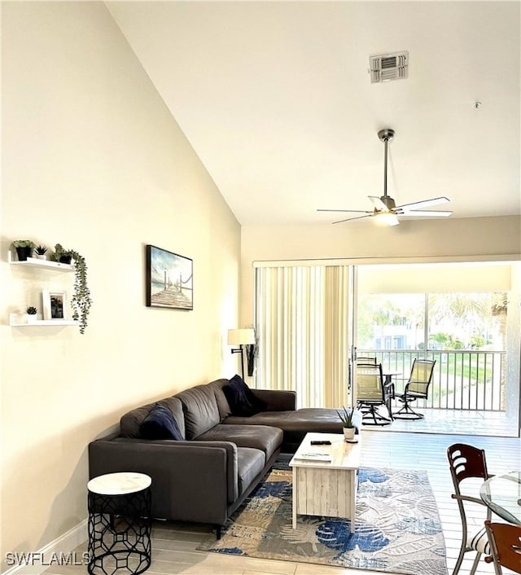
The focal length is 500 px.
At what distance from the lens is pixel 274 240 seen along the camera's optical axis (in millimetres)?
6996

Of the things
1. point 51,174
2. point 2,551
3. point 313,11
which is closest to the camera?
point 2,551

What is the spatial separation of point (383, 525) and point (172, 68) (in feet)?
13.2

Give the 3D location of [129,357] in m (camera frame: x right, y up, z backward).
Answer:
(-1.05, -0.57, -3.97)

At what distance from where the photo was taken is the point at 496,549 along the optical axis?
173 cm

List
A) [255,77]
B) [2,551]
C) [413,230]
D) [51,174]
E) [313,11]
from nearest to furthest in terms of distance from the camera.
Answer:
[2,551] < [51,174] < [313,11] < [255,77] < [413,230]

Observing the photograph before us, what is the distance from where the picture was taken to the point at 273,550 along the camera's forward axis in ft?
10.3

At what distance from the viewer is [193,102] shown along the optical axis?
4.69 meters

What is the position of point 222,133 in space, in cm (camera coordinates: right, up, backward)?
(-39, 159, -509)

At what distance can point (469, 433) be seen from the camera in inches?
257

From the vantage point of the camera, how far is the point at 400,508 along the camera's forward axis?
382cm

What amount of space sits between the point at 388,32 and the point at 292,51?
0.77 metres

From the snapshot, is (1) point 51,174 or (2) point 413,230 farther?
(2) point 413,230

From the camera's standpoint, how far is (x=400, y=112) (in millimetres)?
4480

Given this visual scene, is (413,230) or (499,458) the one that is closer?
(499,458)

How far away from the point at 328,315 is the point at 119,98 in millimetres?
4042

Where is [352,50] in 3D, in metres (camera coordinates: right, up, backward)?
(0.72, 1.87, -3.91)

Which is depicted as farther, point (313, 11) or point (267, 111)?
point (267, 111)

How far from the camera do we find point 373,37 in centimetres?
374

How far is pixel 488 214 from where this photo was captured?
6258mm

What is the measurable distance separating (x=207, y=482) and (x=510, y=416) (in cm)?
603

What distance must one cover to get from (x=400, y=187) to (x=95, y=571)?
4.78m

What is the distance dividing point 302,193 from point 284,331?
202 cm
